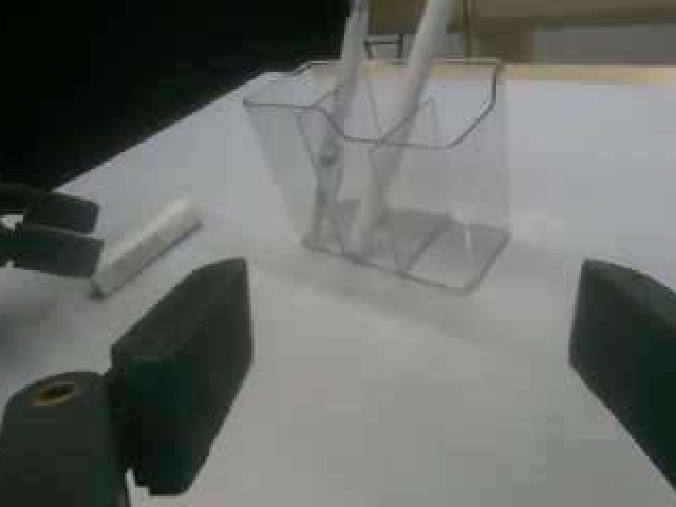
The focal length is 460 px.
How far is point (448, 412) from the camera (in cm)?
19.5
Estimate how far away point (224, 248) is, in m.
0.331
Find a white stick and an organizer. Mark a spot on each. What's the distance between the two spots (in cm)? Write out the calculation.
White stick: pixel (368, 216), depth ≈ 24.9 cm
Organizer: pixel (393, 182), depth ≈ 22.0 cm
Gap in the image plane ≈ 1.8 cm
Depth gap = 24.9 - 22.0 = 2.9 cm
Straight-line distance = √(gap in the image plane² + depth gap²) = √(1.8² + 2.9²) = 3.4 cm
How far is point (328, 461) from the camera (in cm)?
19.0
